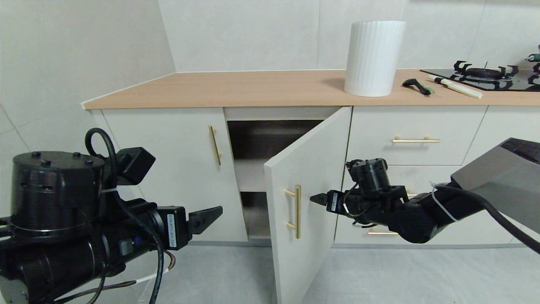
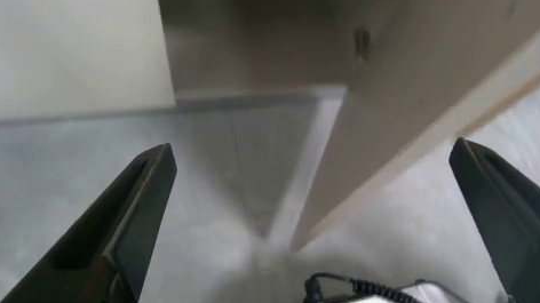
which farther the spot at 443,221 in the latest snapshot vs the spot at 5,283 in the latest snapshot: the spot at 443,221 in the latest snapshot
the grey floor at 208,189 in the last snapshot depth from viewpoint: 832 millimeters
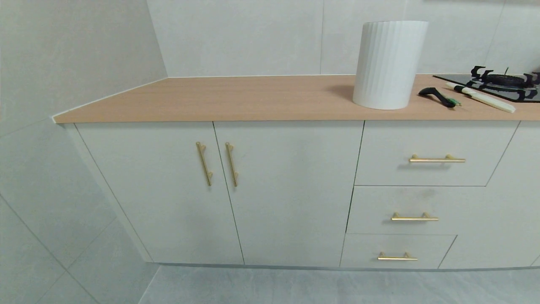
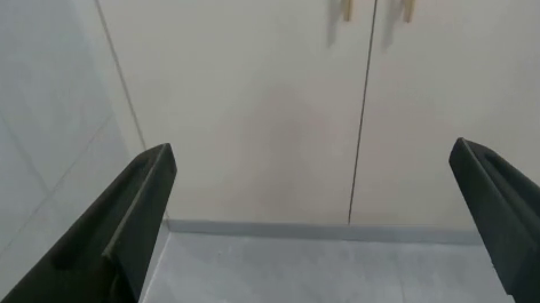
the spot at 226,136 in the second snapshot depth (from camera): 891 millimeters
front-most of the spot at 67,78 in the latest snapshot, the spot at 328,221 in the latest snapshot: the spot at 67,78 in the latest snapshot
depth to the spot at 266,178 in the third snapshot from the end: 861 millimeters
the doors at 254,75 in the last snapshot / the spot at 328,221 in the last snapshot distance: 366 millimeters
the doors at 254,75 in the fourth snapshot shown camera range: 592 millimeters
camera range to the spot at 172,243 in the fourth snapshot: 909 millimeters
